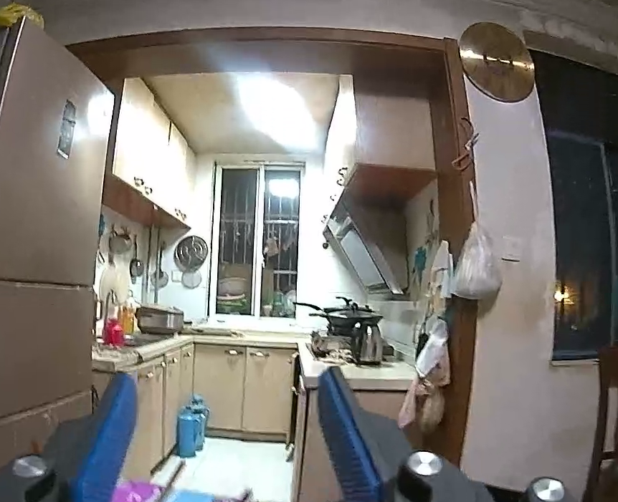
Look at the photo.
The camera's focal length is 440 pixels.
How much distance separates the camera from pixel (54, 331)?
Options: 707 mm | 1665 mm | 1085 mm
1085 mm

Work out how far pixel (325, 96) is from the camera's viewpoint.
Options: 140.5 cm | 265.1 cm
265.1 cm

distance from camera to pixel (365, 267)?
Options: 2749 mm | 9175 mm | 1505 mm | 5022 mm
2749 mm

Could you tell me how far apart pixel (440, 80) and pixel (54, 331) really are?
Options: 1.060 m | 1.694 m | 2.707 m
1.694 m

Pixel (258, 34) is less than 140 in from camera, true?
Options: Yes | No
Yes

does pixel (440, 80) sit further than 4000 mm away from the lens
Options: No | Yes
No

